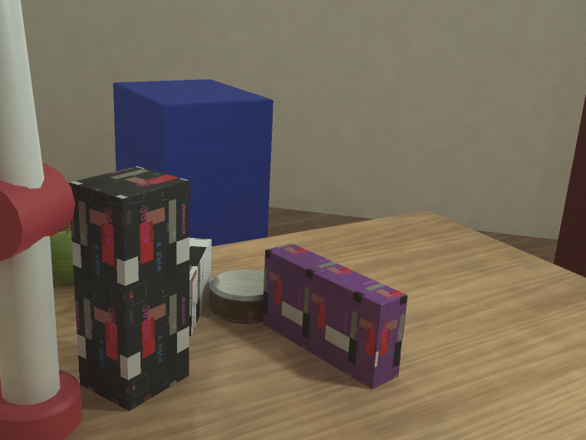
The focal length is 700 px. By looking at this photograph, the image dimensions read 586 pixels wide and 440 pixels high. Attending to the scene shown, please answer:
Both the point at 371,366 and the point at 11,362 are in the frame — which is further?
the point at 371,366

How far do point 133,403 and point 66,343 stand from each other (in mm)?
149

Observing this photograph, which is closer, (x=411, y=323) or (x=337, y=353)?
(x=337, y=353)

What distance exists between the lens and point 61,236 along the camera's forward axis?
865 millimetres

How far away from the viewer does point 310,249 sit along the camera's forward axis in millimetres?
1045

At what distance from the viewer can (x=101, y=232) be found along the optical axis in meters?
0.597

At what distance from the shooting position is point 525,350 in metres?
0.786

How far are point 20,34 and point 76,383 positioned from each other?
297 mm

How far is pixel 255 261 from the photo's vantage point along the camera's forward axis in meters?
0.988

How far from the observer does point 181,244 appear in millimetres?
643

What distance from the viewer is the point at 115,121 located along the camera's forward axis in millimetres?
2075

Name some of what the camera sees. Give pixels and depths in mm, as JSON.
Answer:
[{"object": "box", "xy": [131, 283], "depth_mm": 601}, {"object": "can", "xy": [238, 296], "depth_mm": 799}]

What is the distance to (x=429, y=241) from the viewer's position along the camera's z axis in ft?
3.618

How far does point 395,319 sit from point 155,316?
229 mm

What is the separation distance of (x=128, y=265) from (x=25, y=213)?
10.7 cm

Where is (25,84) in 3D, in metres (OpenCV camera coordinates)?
(-0.195, -0.099, 0.512)

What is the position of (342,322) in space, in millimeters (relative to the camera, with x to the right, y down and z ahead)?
(49, 103, 708)

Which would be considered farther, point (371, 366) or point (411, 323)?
point (411, 323)
